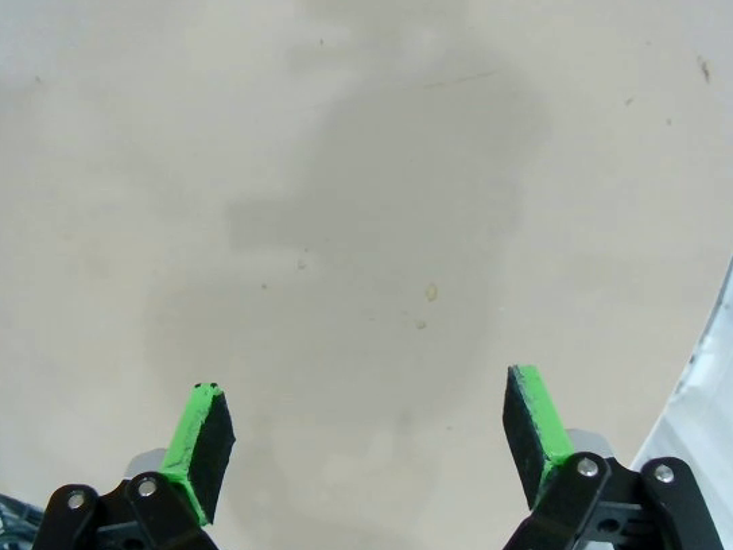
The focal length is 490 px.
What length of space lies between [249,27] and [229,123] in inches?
2.03

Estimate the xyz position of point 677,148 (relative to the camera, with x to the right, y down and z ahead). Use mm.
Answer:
(198, -80, 260)

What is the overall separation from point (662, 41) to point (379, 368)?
0.273 meters

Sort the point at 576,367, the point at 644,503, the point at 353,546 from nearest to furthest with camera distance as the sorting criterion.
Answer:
the point at 644,503 → the point at 576,367 → the point at 353,546

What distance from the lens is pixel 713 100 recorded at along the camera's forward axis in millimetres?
247

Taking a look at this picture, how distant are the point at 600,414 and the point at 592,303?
0.105 m

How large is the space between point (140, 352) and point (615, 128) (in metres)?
0.328

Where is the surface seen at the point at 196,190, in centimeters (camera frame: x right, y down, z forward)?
(-9.4, -4.6, 25.5)

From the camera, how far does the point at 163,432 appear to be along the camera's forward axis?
1.060 feet

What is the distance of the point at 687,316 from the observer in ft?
1.026

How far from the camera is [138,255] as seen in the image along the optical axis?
26.7cm

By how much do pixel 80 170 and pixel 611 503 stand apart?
28.9cm

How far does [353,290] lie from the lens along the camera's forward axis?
28.6cm

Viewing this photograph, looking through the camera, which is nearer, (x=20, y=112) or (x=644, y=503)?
(x=644, y=503)

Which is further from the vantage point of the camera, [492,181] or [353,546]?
[353,546]

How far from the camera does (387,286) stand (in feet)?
0.938

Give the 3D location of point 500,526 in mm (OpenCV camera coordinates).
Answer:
(122, 227, 391)

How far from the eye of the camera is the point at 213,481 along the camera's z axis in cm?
10.9

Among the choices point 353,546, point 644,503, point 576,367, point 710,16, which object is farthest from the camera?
point 353,546

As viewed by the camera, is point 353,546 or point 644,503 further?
point 353,546

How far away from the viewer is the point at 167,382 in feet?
1.000

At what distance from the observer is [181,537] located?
78mm

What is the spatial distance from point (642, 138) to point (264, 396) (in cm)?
29.2
